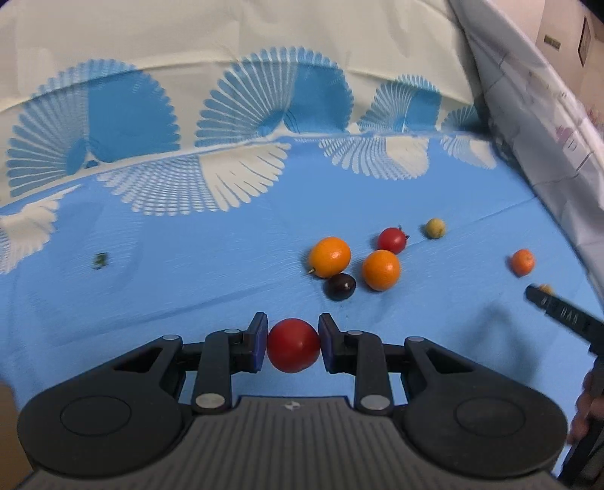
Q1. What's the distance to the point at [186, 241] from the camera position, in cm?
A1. About 26.8 cm

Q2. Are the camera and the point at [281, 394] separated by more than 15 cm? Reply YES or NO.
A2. YES

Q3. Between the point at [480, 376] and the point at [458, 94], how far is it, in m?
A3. About 0.735 m

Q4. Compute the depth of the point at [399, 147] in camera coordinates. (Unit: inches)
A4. About 18.4 in

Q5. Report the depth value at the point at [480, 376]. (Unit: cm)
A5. About 6.2 cm

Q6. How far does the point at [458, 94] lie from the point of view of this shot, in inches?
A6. About 21.1 in

